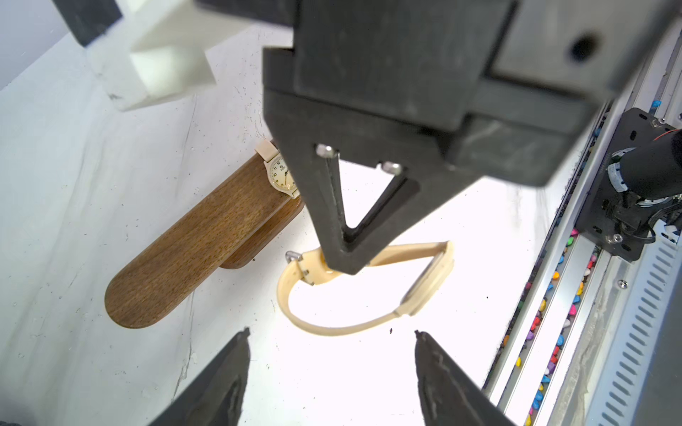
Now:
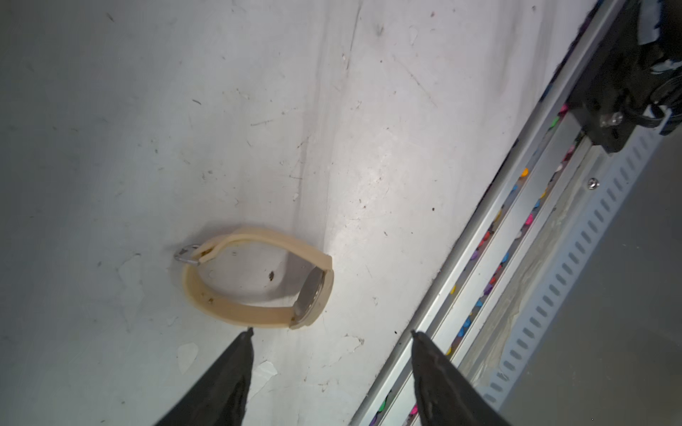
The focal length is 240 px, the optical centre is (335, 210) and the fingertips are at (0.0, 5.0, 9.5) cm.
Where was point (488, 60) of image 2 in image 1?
[505, 210]
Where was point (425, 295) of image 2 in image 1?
[493, 363]
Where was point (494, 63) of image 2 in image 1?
[509, 211]
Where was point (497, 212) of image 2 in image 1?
[540, 303]
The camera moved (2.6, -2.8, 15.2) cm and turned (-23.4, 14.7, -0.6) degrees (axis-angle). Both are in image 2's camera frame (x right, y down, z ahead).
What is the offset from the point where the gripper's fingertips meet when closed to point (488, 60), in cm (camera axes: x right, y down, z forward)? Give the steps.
Same point in image 1: (505, 210)
Lens distortion: small, but non-square pixels can throw off triangulation
Estimated depth: about 16.6 cm
Right of the camera: about 10.7 cm
Down from the camera: about -9.8 cm
Offset = (right, down, depth) - fingertips = (10.7, -9.8, 16.6) - (0.0, 5.0, 9.5) = (10.7, -14.8, 7.1) cm
Between the fingers? no
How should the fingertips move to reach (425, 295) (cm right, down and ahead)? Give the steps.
Same point in image 1: (493, 363)
Lens distortion: small, but non-square pixels can throw off triangulation
Estimated depth: about 18.2 cm
Right of the camera: about 6.9 cm
Down from the camera: about 6.1 cm
Offset = (right, down, depth) - fingertips = (6.9, 6.1, 18.2) - (0.0, 5.0, 9.5) = (6.9, 1.1, 8.7) cm
Between the fingers? no
